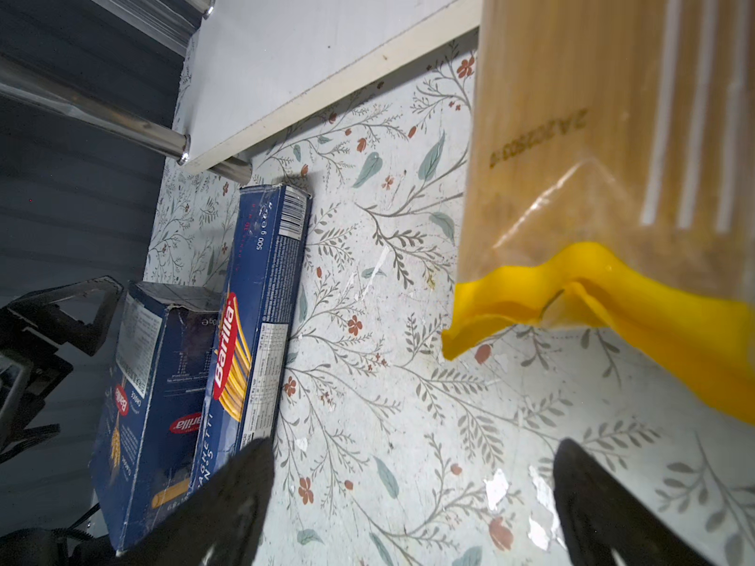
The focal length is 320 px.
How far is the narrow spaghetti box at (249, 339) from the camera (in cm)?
26.2
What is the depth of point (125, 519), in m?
0.263
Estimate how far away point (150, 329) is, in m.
0.280
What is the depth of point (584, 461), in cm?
8.3
